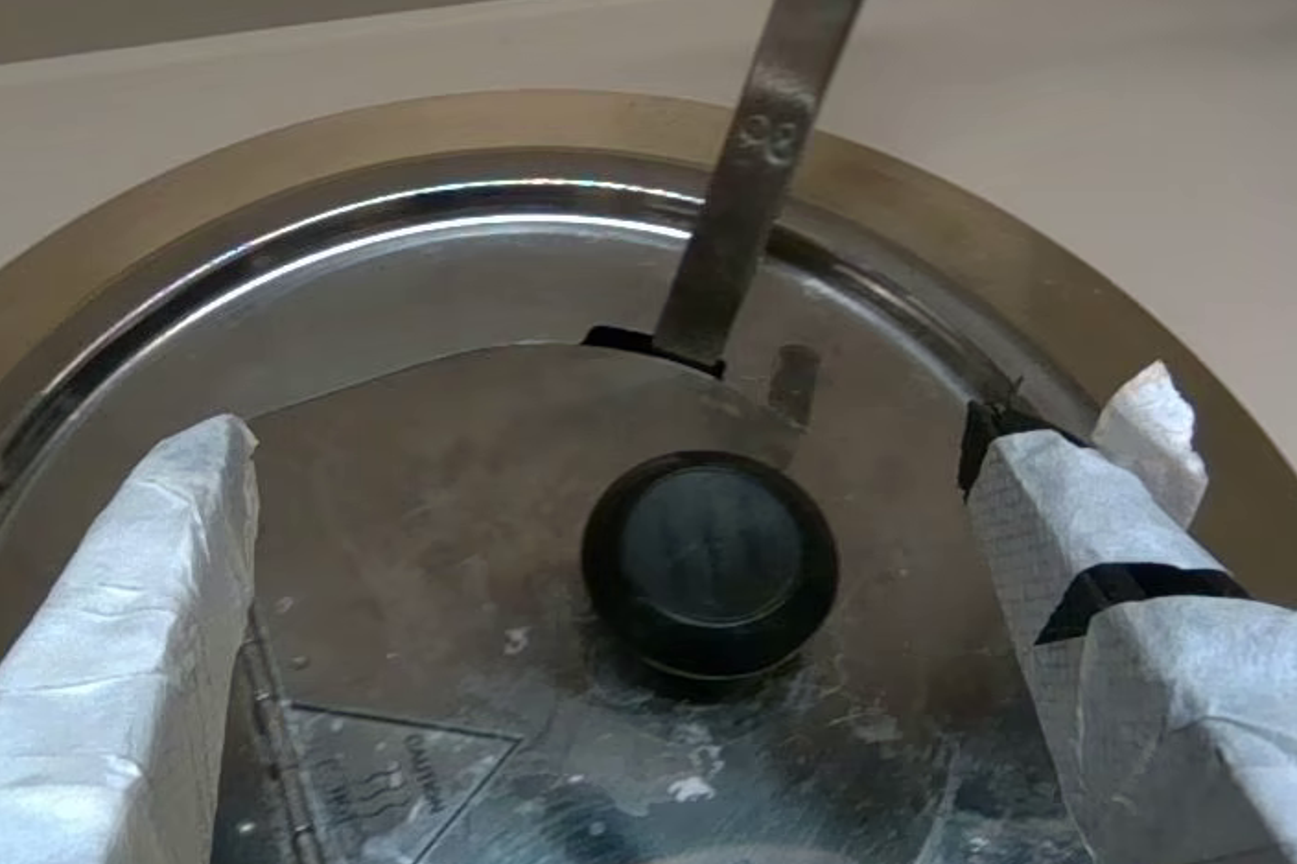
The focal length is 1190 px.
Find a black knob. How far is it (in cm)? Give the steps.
Pixel: (712, 551)
Edges: (623, 477), (796, 650)
Size in the image = √((796 − 623)² + (650 − 477)²) = 245 px
Actual size ≈ 4.1 cm
Depth = focal length × actual size / size in the image = 1190 × 4.1 / 245 = 19.9 cm
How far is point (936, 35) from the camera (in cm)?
29.9
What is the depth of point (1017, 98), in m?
0.287
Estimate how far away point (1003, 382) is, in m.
0.237
